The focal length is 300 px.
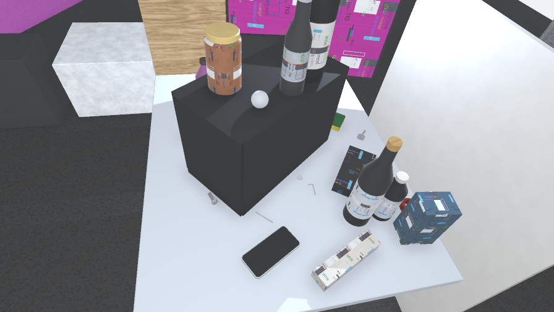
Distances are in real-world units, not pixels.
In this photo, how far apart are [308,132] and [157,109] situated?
570 mm

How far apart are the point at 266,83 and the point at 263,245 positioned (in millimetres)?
412

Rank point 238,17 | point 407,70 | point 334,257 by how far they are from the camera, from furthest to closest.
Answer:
point 407,70 > point 238,17 > point 334,257

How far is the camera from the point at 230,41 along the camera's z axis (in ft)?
2.048

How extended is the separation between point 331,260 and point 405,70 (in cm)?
95.9

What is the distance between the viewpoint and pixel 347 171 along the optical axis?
92.8cm

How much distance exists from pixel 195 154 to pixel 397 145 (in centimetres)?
50.0

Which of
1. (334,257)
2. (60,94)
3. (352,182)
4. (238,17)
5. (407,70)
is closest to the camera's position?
(334,257)

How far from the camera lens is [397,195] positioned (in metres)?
0.775

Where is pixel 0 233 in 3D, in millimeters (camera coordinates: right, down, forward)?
(-1464, 412, 1614)

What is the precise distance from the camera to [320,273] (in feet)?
2.337

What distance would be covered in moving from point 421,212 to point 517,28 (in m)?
0.588

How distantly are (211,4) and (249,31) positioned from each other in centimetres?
22.8

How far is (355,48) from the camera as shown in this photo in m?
1.057

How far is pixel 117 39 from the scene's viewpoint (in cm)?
216.1

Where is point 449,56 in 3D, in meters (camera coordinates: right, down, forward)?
(0.612, -0.352, 1.079)

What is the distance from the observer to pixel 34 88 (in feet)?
6.297

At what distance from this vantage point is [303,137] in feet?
2.837

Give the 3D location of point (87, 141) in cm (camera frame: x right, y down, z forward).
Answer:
(-129.9, -10.0, 208.7)

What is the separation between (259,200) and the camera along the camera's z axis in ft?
2.858

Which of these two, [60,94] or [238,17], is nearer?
[238,17]

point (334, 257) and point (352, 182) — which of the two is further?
point (352, 182)
